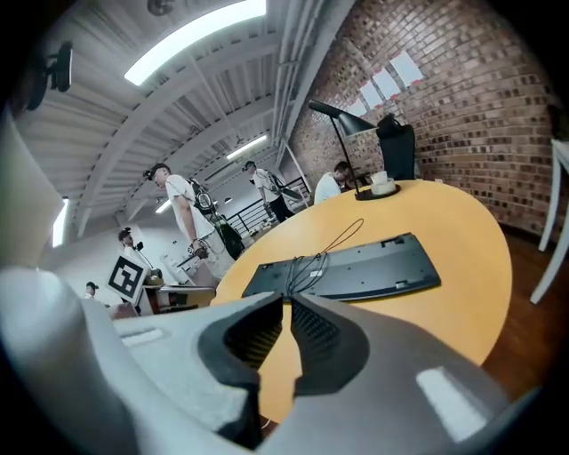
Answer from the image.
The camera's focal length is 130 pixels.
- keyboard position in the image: (356, 266)
